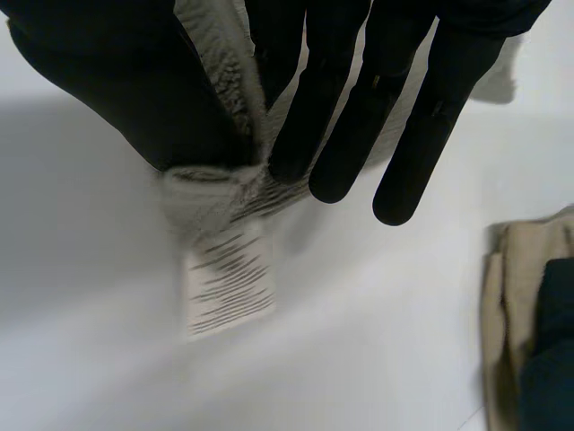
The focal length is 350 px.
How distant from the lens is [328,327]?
0.195 metres

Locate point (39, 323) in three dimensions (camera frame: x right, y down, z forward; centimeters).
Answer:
(-9.6, 4.4, 13.7)

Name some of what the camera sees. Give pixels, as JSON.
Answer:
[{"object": "white care label", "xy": [229, 278]}]

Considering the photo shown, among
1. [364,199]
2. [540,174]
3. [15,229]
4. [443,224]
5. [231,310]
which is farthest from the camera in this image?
[540,174]

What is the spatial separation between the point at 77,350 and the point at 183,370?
45mm

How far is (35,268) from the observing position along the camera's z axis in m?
0.137

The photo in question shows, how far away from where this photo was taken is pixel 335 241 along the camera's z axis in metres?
0.198

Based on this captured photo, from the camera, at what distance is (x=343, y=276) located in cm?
20.0

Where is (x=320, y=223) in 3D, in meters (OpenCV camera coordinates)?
(0.020, 0.006, 0.194)

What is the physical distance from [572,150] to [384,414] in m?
0.353

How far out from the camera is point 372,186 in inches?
8.18

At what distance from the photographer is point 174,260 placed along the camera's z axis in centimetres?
15.8

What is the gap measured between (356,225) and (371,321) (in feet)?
0.190

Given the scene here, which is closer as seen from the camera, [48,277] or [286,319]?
[48,277]

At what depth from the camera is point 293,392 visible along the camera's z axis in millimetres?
186

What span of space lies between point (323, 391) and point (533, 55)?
14.87 inches

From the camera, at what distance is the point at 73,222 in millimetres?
142

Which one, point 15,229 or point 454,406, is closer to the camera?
point 15,229
